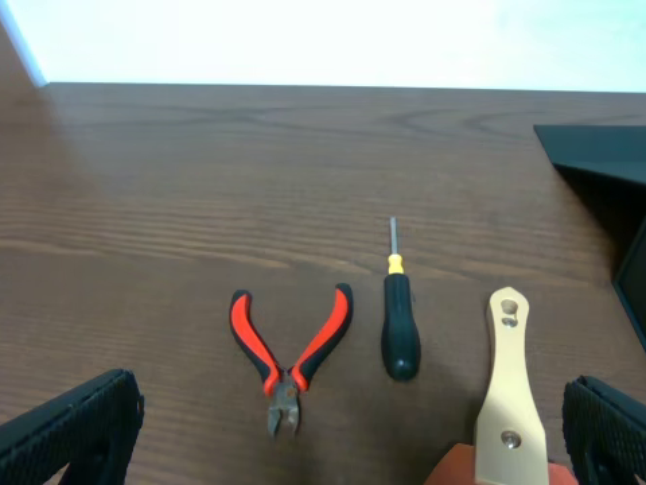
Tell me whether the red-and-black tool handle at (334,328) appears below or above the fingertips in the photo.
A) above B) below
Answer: A
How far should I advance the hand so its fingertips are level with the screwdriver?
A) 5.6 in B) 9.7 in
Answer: A
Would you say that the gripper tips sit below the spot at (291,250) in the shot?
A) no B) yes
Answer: B
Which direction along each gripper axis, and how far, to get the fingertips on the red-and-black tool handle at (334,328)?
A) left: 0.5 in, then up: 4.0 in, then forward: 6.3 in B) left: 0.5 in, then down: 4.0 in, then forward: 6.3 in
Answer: B
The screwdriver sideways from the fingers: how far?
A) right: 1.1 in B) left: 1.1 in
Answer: A
